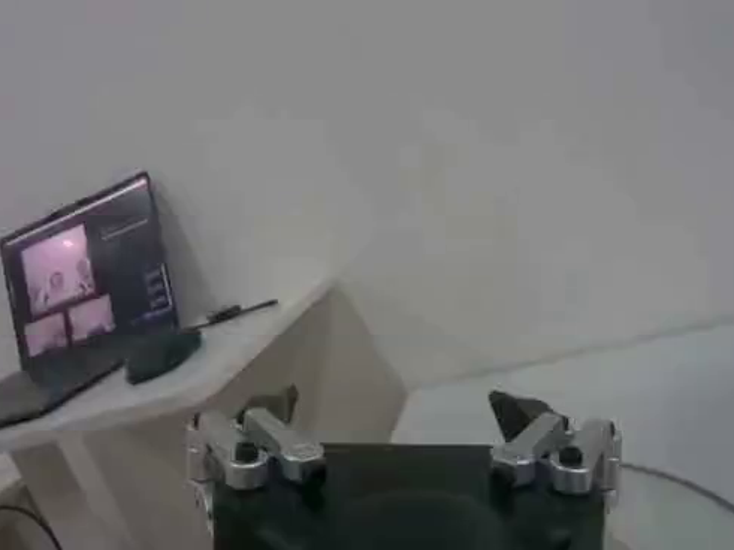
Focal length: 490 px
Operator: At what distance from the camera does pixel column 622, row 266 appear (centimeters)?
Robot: 62.3
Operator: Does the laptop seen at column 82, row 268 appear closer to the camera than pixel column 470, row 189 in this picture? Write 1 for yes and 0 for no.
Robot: 0
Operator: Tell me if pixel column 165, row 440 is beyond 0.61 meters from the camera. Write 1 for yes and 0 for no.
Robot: 1
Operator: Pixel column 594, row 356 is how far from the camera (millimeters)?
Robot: 643
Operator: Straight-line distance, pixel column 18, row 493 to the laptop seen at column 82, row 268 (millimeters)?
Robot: 559
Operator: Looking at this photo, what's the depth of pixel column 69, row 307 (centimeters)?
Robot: 85.5
